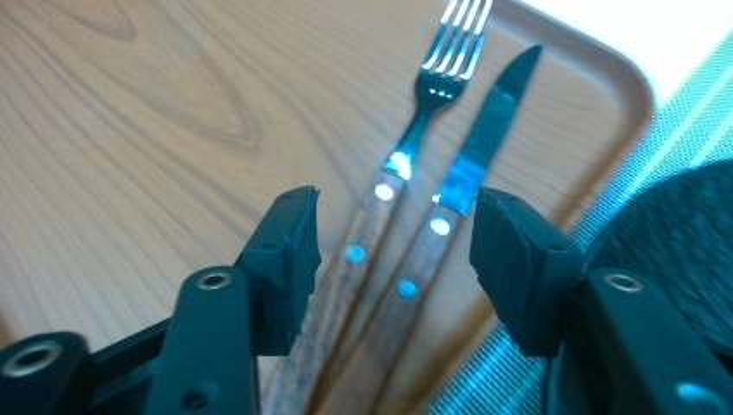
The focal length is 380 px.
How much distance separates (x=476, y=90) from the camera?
17.9cm

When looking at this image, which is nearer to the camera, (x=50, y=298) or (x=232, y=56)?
(x=50, y=298)

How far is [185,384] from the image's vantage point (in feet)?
0.157

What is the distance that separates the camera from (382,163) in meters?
0.163

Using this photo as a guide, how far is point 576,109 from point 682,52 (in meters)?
0.075

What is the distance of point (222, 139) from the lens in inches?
6.69

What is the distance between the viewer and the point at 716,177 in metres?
0.133

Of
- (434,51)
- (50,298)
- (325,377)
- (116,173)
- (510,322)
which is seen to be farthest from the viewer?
(434,51)

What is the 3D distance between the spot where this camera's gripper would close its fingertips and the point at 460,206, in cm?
4.3

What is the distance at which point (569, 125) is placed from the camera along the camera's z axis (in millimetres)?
168

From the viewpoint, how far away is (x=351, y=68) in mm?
188

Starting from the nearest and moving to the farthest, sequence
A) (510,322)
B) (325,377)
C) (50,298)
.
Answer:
(510,322)
(325,377)
(50,298)

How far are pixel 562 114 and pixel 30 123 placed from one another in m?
0.249

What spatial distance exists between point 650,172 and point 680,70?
0.068m

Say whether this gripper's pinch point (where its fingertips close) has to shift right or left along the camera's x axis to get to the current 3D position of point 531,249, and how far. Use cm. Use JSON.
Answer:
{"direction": "right", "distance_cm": 2.4}

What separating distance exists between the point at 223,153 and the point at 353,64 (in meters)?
0.077

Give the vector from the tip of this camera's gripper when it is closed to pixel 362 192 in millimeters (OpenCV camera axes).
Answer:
(-10, -13, 44)

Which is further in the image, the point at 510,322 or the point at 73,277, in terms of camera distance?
the point at 73,277

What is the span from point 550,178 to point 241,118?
14.0 centimetres

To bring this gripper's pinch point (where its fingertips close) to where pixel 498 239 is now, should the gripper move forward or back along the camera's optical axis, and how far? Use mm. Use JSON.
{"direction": "back", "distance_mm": 25}

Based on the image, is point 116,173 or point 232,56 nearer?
point 116,173

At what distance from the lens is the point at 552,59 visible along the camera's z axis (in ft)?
0.606

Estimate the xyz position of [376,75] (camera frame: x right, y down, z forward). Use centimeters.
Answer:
(0.5, -6.5, 18.5)

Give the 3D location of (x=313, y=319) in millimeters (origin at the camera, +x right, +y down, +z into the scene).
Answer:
(-17, 37, 124)

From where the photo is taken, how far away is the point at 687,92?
17.9 cm

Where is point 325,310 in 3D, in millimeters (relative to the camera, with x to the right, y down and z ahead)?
(-13, 34, 125)

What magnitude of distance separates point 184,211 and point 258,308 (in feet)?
0.320
